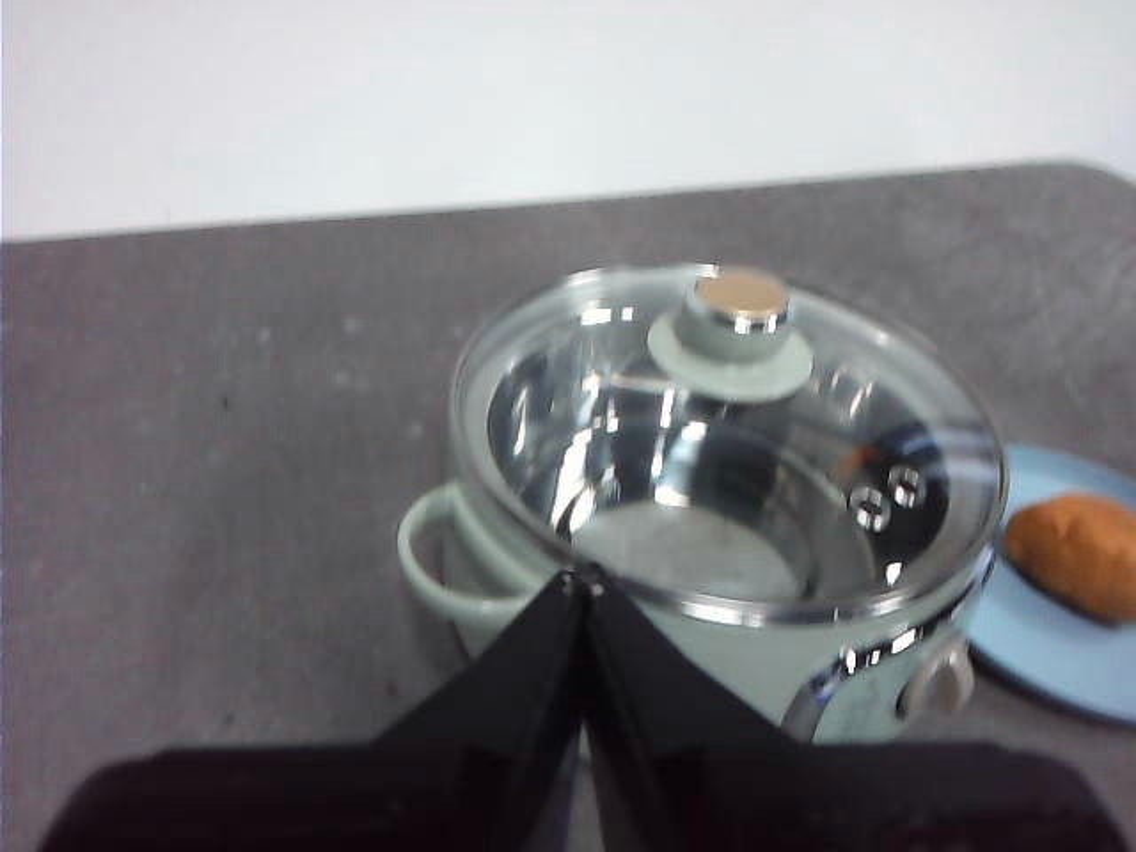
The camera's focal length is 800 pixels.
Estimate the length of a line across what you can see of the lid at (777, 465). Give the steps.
Physical size ~ 23.2 cm
Edge pixels: (478, 336), (978, 552)
Size in the image = sqrt((978 - 478)**2 + (552 - 336)**2) = 545 px
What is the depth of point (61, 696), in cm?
37.5
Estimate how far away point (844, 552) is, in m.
0.400
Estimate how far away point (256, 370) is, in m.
0.574
